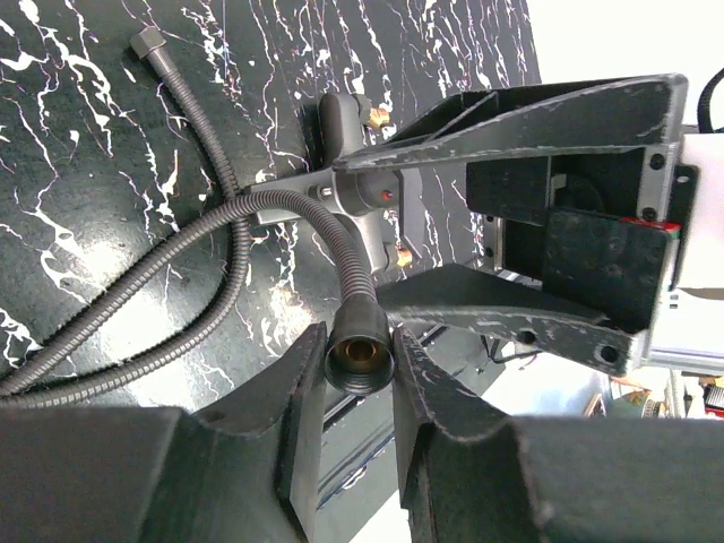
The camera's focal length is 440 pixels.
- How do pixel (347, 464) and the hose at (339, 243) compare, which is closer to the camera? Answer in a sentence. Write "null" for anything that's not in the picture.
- Comparing pixel (347, 464) and the hose at (339, 243), the smaller distance from the camera belongs to the hose at (339, 243).
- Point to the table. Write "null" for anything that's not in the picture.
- (68, 238)
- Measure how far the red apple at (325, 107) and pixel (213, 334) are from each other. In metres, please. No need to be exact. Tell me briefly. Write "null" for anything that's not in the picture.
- null
